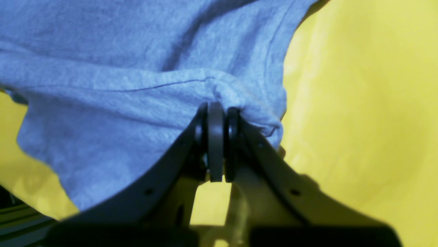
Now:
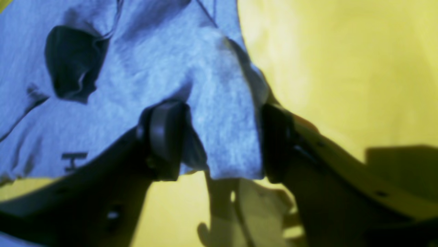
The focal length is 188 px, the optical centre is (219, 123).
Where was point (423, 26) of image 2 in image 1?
[359, 109]
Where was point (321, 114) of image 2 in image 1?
[300, 136]
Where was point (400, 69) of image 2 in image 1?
[343, 126]
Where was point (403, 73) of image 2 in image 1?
[343, 129]
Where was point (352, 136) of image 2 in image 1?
[311, 153]
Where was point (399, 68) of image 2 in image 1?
[342, 126]
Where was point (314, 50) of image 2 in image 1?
[307, 100]
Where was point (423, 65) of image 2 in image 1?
[353, 128]
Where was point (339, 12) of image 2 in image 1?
[326, 84]
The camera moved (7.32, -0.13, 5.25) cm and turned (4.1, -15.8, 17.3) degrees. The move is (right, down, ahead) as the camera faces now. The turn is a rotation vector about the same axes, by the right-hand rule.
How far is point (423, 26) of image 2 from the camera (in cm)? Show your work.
In image 1: (359, 109)
Lens distortion: too large to triangulate
Depth ≈ 9.4 cm
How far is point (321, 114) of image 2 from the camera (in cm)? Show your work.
In image 1: (300, 136)
Lens distortion: small
Corrected for the turn = (300, 136) rotated by (-4.1, 15.8, -17.3) degrees = (374, 115)
Shift in x = 374 - 321 = 53 px
Pixels from centre = 374 - 219 = 155 px
Depth = (focal length * move right - pixels from centre * move ahead) / shift = (188 * 7.32 - 155 * 5.25) / 53 = (1376.16 - 813.75) / 53 = 562.41 / 53 = 10.6 cm
